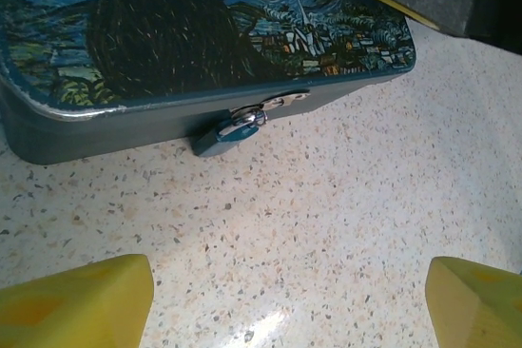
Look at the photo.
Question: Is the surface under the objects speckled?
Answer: Yes, it is speckled.

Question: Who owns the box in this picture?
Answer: The photo doesn't show who owns it, so I can't tell.

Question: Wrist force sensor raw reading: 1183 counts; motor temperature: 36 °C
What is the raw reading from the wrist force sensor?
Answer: 1183 counts

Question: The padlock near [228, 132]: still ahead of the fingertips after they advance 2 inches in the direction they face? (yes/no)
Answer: Yes.

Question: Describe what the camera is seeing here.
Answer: A dark blue-green box with a painted lid and a padlock on its front sits on a pale, speckled surface. Two yellow gripper fingers reach in from the lower left and lower right, and part of a dark object shows at the top right.

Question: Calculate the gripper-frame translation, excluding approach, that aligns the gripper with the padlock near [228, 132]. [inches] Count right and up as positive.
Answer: (-1.0, +0.1)

